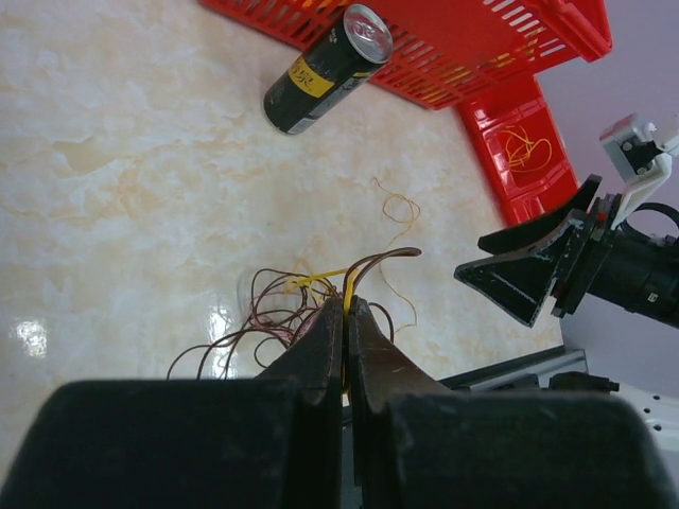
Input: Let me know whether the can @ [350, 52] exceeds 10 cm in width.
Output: No
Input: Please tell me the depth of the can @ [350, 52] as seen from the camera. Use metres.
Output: 0.343 m
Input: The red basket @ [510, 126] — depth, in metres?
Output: 0.728 m
